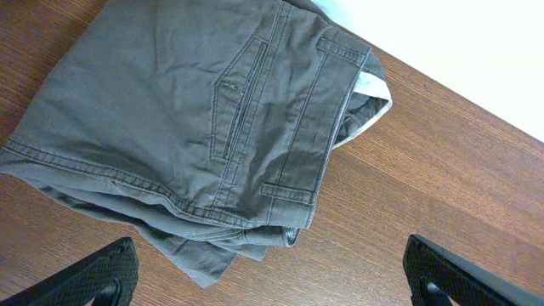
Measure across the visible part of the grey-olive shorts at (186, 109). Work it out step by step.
Physical size ≈ 25.1 cm
Edge pixels: (78, 41), (317, 192)
Size in the image = sqrt((317 - 78)^2 + (192 - 41)^2) = 283 px
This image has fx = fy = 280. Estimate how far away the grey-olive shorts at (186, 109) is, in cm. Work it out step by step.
Distance = focal length * physical size / size in the image = 280 * 25.1 / 283 = 24.8 cm
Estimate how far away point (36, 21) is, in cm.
27.0
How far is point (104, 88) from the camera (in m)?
0.241
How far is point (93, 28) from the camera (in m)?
0.250
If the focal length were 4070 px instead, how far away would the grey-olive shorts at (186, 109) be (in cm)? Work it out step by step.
Distance = focal length * physical size / size in the image = 4070 * 25.1 / 283 = 361.0 cm
